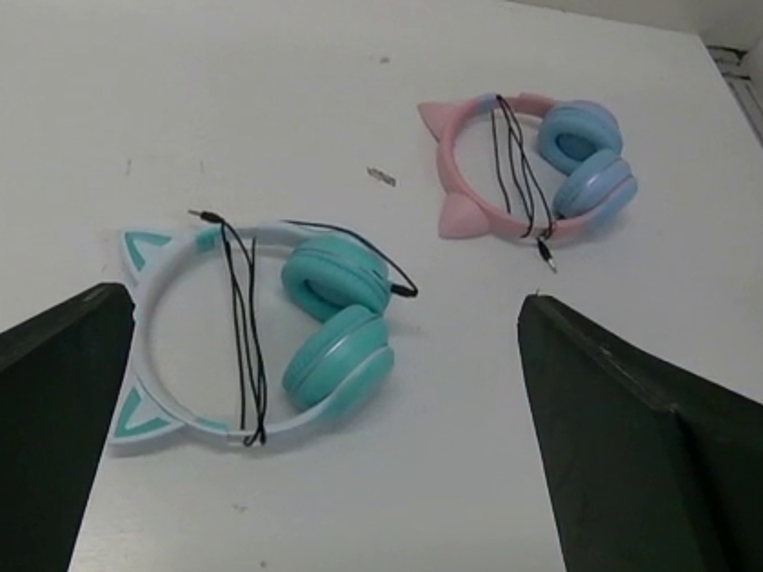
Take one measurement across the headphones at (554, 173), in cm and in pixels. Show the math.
True size ≈ 18.3 cm
Endpoints: (443, 188), (627, 164)
Size in the image = √((627 - 443)² + (188 - 164)²) = 186 px
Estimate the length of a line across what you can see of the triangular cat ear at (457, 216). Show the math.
True size ≈ 4.3 cm
Endpoints: (440, 216), (485, 216)
Size in the image = 485 - 440 = 45 px
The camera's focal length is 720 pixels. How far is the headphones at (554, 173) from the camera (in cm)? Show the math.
Distance = focal length · true size / size in the image = 720 · 18.3 / 186 = 70.8 cm
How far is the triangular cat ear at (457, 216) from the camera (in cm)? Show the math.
Distance = focal length · true size / size in the image = 720 · 4.3 / 45 = 68.8 cm
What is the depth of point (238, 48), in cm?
74.2
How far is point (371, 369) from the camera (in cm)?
50.9
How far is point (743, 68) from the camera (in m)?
1.081
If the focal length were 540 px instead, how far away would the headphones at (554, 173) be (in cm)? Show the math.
Distance = focal length · true size / size in the image = 540 · 18.3 / 186 = 53.1 cm
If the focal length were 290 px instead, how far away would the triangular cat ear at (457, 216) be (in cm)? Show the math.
Distance = focal length · true size / size in the image = 290 · 4.3 / 45 = 27.7 cm
